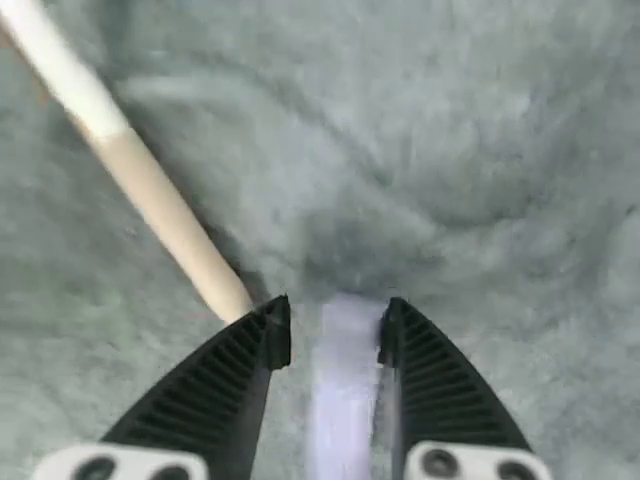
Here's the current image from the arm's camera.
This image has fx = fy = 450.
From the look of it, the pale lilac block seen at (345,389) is 12.9 cm from the camera.
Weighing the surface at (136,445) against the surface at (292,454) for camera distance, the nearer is the surface at (136,445).
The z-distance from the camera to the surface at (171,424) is 8.4 cm.
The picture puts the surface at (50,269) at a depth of 13.5 cm.
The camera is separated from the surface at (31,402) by 14.7 cm.
